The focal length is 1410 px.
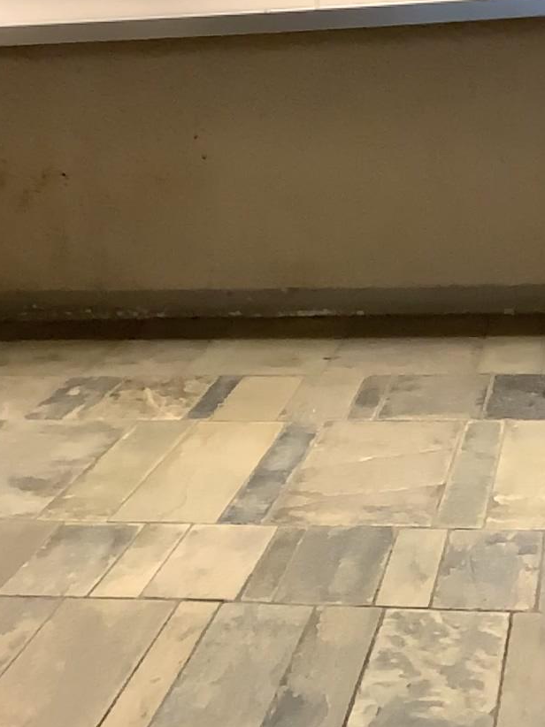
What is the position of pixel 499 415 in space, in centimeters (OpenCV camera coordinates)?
(46, 11, 288)

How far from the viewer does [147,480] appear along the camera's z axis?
261 cm

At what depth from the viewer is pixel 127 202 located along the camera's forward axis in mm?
3858

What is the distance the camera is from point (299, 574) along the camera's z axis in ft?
7.09

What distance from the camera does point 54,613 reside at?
208 centimetres

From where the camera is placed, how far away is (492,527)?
7.52 feet

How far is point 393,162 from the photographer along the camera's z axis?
3.67 metres

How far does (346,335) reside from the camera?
12.1 feet

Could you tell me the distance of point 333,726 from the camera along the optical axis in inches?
67.4

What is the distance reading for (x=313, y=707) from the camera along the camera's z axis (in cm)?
176
